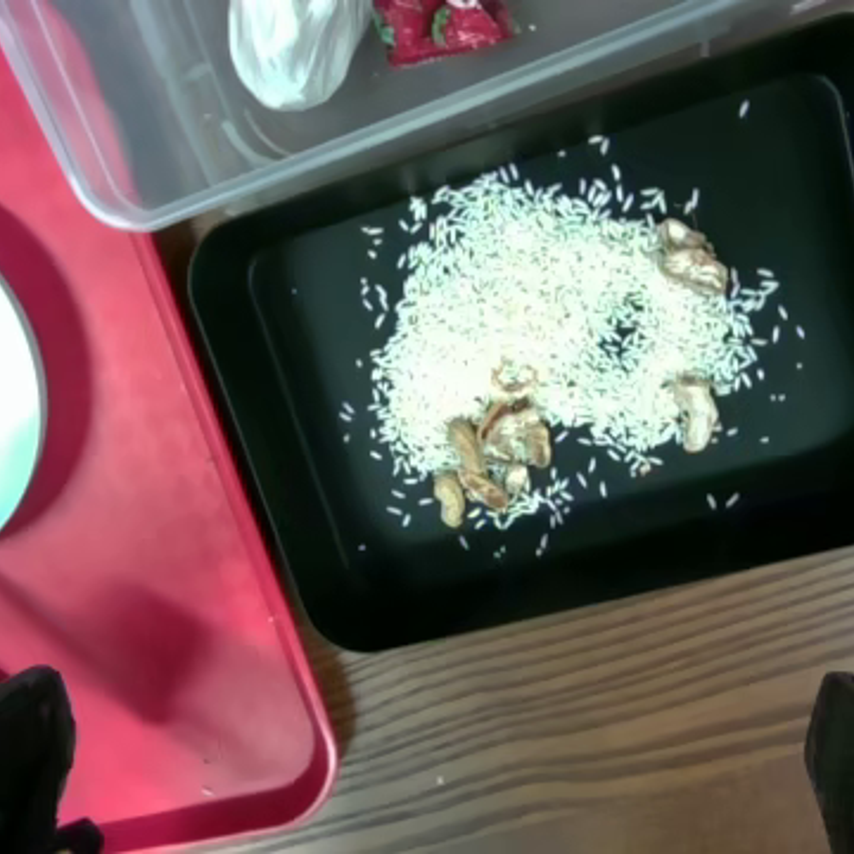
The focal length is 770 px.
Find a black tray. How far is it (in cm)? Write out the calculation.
Position in the image: (812, 169)
Endpoints: (527, 122), (678, 581)
Apparent size = √((678 - 527)² + (581 - 122)²) = 483 px
True size ≈ 19.7 cm
Distance = focal length · true size / apparent size = 770 · 19.7 / 483 = 31.4 cm
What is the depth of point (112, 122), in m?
0.258
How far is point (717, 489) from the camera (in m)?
0.331
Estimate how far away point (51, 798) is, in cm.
9.1
